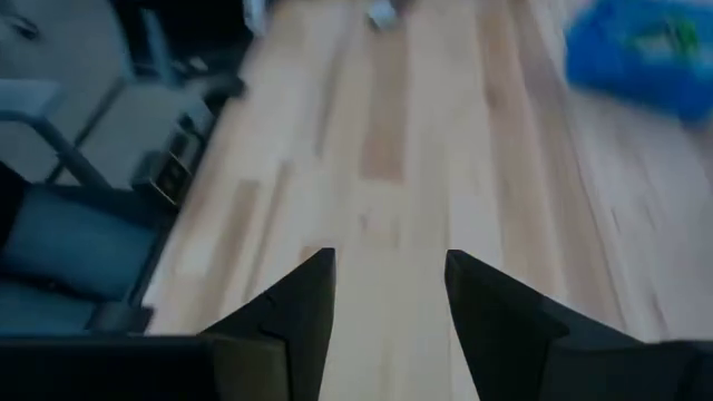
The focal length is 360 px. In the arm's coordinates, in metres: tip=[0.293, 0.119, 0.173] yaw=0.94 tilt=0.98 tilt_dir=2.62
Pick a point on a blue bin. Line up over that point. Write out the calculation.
Blue bin: at (640, 40)
Where the gripper would land: (413, 376)
Offset right in the picture ≈ 0.266 m
Offset up in the picture ≈ 0.314 m
Picture right, in the arm's axes = (cos(yaw), sin(yaw)) = (cos(0.94), sin(0.94)) = (0.590, 0.808)
Picture up, in the arm's axes = (-sin(yaw), cos(yaw)) = (-0.808, 0.590)
Move = offset right * picture right + offset up * picture up = 0.266 * (0.590, 0.808) + 0.314 * (-0.808, 0.590) = (-0.097, 0.400) m
Target = tip + move = (0.293, 0.119) + (-0.097, 0.400) = (0.196, 0.519) m
Length of the move = sqrt((-0.097)^2 + 0.400^2) = 0.412 m
Already lined up (within 0.02 m)? 0.412 >= 0.02, so no
